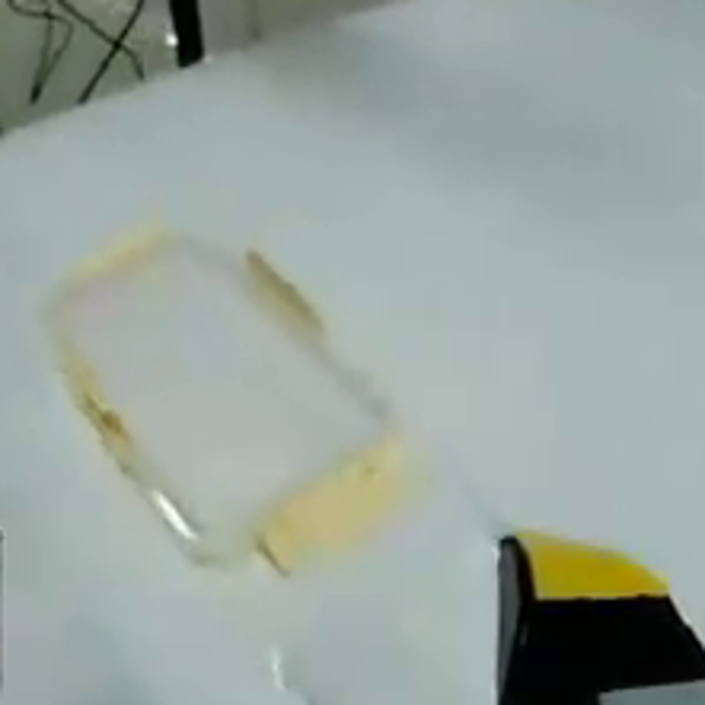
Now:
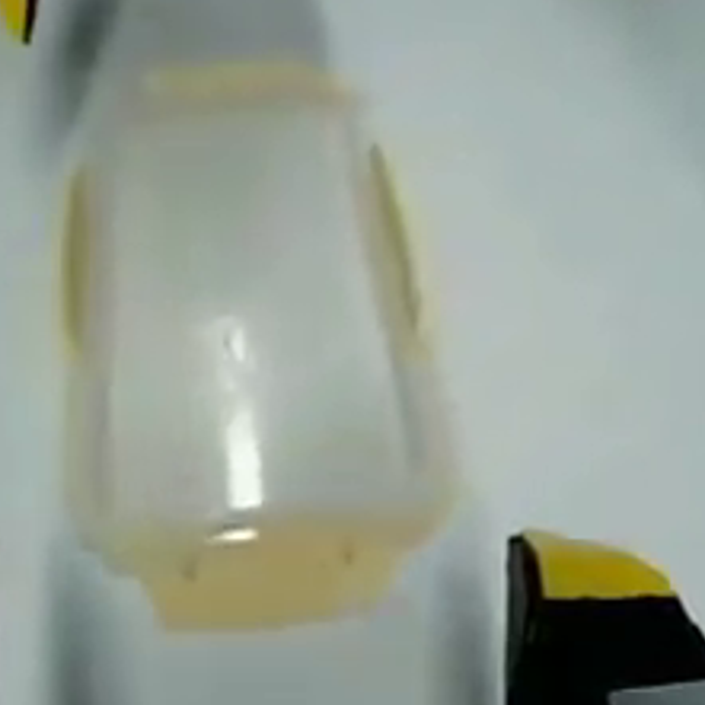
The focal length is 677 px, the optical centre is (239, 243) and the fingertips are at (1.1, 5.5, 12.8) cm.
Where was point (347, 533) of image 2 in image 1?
[364, 456]
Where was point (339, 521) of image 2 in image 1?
[355, 458]
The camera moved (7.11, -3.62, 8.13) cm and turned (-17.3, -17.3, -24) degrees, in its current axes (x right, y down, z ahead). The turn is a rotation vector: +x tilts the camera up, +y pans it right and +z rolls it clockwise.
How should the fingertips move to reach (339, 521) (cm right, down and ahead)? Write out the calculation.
Same point in image 1: (355, 458)
Lens distortion: significant, but it mostly cancels in the depth
With the camera's turn undone = (355, 458) rotated by (17.3, 17.3, 24) degrees = (503, 332)
Disparity in y = 332 - 521 = -189 px
Pixels from centre = 332 - 243 = 89 px
Depth = (focal length * move down - pixels from centre * move ahead) / disparity = (677 * (-3.62) - 89 * 8.13) / (-189) = (-2450.74 - 723.57) / (-189) = -3174.31 / (-189) = 16.8 cm
Right of the camera ≈ 2.7 cm
Down from the camera ≈ 7.4 cm
From the fingertips = (right, down, depth) - fingertips = (2.7, 7.4, 16.8) - (1.1, 5.5, 12.8) = (1.6, 1.9, 4.0) cm
Would closing now pinch that exact spot? no
